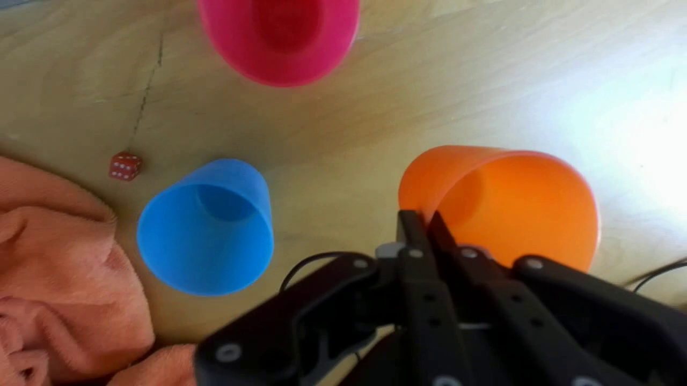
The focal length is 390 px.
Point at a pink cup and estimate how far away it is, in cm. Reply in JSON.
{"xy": [282, 39], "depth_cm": 26.8}
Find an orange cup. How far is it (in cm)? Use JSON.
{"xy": [511, 197], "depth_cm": 22.5}
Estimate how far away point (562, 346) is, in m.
0.078
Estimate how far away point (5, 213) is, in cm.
27.8
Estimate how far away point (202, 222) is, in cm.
29.8
